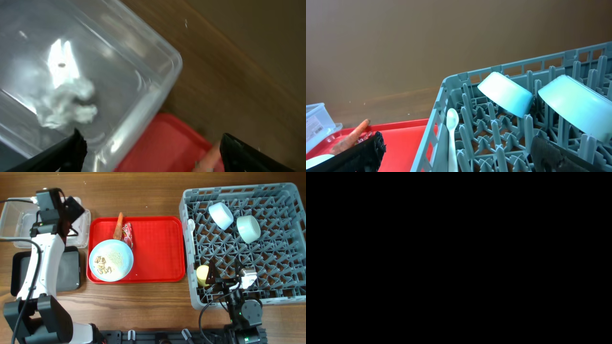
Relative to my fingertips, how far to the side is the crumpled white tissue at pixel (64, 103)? My estimate is 5.5 inches to the left.
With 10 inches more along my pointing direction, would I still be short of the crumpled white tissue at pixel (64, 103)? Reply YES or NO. NO
